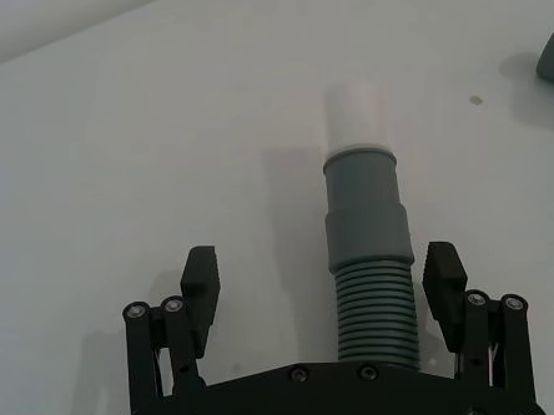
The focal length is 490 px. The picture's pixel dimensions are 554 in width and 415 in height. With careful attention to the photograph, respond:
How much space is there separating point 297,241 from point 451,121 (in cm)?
8.8

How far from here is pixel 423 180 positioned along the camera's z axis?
7.52 inches

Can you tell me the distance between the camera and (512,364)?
121 millimetres

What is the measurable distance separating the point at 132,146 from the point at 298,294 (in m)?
0.11

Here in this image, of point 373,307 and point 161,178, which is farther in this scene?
point 161,178

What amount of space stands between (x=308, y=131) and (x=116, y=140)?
88mm

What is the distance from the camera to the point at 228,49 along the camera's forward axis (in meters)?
0.26

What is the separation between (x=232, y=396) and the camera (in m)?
0.11

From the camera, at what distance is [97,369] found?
0.17 m

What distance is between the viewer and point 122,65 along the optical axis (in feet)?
0.85

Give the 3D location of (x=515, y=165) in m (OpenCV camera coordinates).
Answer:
(0.098, -0.017, 0.194)

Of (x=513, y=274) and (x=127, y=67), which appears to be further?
(x=127, y=67)

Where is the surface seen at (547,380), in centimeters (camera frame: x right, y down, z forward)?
(8.2, 5.3, 14.3)

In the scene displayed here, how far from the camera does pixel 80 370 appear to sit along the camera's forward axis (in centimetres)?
17.2

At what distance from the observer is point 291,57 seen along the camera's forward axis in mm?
249

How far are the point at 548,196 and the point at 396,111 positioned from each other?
0.238 feet

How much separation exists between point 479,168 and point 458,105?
38mm

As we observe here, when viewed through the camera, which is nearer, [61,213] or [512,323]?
[512,323]

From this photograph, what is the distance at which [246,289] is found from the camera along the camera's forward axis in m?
0.18

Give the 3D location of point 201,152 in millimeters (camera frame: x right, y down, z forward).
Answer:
(-33, -24, 218)

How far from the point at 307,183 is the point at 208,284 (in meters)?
0.07
